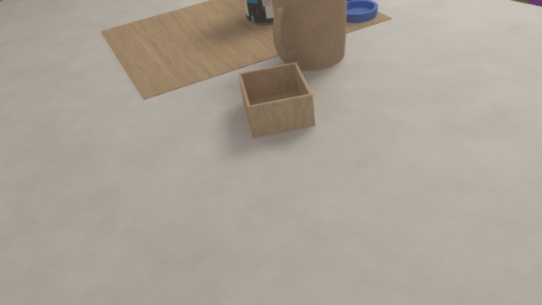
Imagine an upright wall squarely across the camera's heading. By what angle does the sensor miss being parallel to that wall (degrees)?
35 degrees
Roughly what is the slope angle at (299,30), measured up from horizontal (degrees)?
87 degrees
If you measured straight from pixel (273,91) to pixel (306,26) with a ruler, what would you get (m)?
0.090 meters
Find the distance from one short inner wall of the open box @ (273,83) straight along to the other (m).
0.077 meters
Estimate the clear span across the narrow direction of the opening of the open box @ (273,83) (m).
0.065 meters
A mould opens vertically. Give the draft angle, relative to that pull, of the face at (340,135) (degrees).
90 degrees
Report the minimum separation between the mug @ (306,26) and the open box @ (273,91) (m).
0.031 meters
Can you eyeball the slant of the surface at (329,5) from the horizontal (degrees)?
89 degrees
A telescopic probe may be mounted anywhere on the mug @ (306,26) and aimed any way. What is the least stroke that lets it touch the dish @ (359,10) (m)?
0.073 meters
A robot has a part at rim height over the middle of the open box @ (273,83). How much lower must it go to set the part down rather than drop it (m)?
0.037 meters
